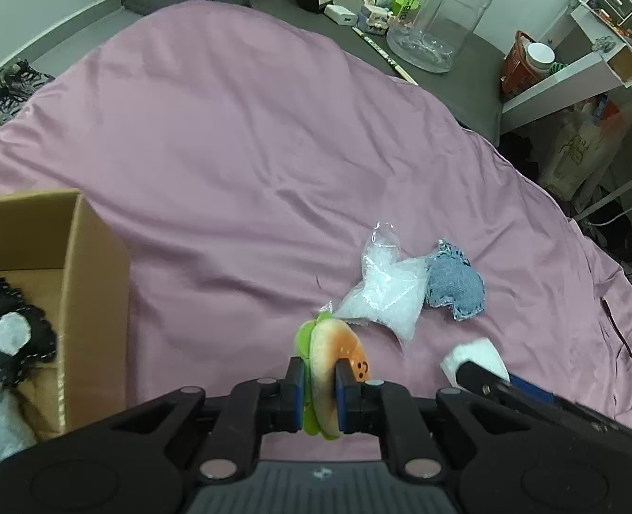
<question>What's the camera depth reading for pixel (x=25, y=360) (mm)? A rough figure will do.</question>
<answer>149</answer>
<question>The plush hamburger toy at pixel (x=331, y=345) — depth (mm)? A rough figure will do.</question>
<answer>144</answer>
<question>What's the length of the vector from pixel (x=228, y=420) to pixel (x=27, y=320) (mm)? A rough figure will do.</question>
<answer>177</answer>
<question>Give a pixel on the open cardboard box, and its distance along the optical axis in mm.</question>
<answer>(x=80, y=271), 129 mm</answer>
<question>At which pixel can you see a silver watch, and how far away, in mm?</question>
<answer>can't see any silver watch</answer>
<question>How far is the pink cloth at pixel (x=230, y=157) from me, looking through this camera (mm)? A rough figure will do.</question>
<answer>267</answer>
